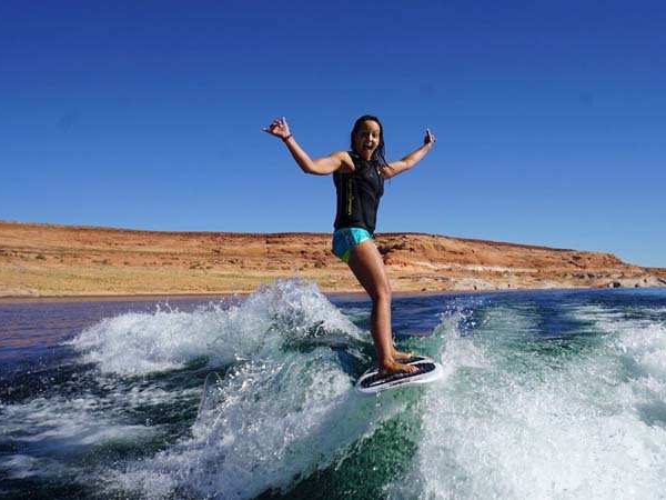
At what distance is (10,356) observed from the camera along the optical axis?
866cm

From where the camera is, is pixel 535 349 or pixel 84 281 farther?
pixel 84 281

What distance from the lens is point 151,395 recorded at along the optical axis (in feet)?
20.1

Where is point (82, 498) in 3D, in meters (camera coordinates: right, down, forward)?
(-1.53, 1.52, 3.50)

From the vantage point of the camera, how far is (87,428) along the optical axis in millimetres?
4978

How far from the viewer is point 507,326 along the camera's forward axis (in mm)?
9742

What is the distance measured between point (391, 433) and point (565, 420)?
106 cm

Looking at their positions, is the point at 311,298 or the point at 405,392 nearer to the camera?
the point at 405,392

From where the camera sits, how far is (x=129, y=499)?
3482 mm

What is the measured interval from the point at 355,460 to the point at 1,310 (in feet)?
52.9

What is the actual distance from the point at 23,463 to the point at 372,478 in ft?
8.80

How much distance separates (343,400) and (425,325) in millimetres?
8720

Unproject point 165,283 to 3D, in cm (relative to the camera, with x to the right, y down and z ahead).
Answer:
(-819, 167, 2791)

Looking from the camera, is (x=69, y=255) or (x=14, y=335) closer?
(x=14, y=335)

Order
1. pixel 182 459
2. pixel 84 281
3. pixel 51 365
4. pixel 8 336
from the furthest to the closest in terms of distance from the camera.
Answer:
pixel 84 281
pixel 8 336
pixel 51 365
pixel 182 459

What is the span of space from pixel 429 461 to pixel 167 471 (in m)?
1.92

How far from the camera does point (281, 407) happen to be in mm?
3990

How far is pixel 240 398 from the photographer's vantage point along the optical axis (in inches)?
170

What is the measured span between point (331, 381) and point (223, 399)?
1042mm

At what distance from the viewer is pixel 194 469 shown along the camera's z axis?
3819 mm

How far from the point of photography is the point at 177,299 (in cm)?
2286

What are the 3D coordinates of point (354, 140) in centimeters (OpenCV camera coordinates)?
(18, -88, 449)

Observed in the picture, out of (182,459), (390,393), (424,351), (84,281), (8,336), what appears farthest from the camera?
(84,281)
